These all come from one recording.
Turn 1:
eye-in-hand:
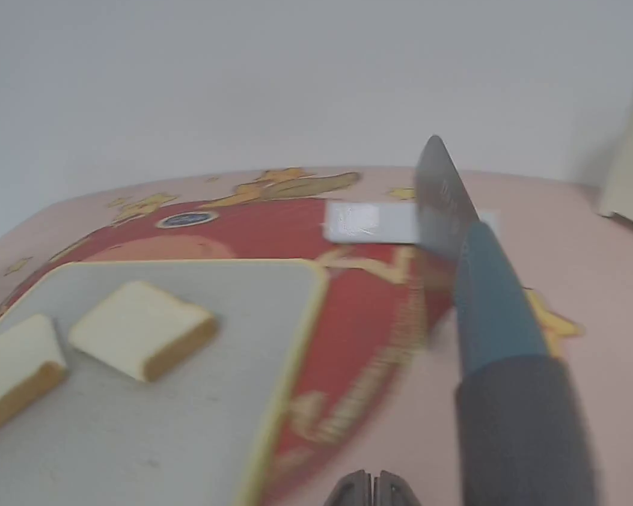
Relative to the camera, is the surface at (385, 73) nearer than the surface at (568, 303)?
Nope
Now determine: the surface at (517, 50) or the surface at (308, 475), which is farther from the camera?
The surface at (517, 50)
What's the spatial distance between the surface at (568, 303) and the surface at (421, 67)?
0.338m
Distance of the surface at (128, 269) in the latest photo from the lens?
0.232m
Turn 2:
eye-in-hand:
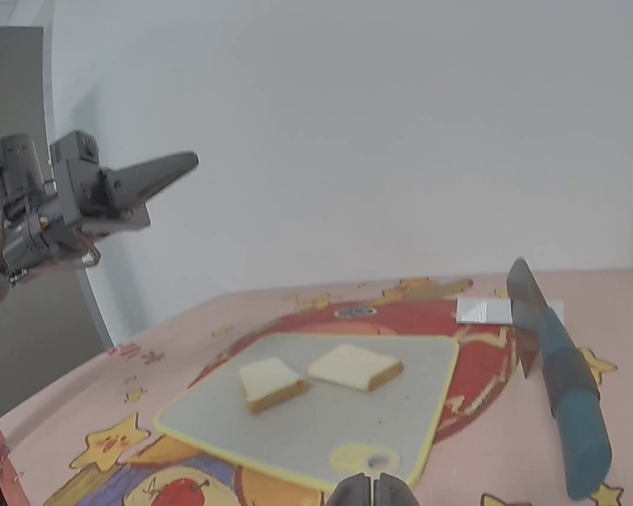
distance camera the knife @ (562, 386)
0.120m
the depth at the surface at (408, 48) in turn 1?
0.350m
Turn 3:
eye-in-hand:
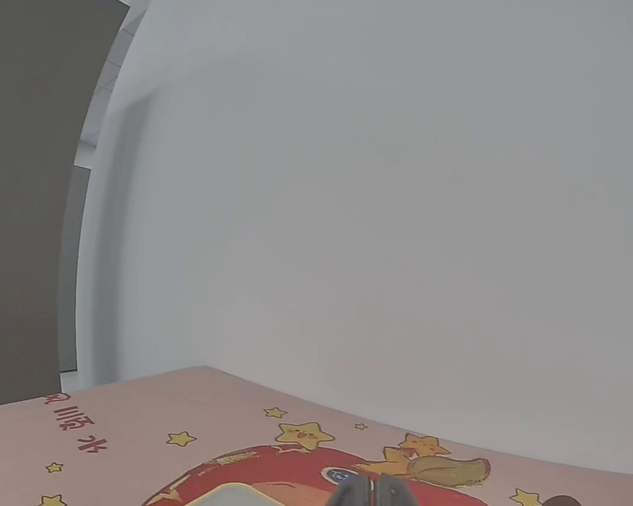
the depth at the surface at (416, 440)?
0.392m
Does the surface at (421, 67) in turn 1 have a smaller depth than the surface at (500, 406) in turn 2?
Nope
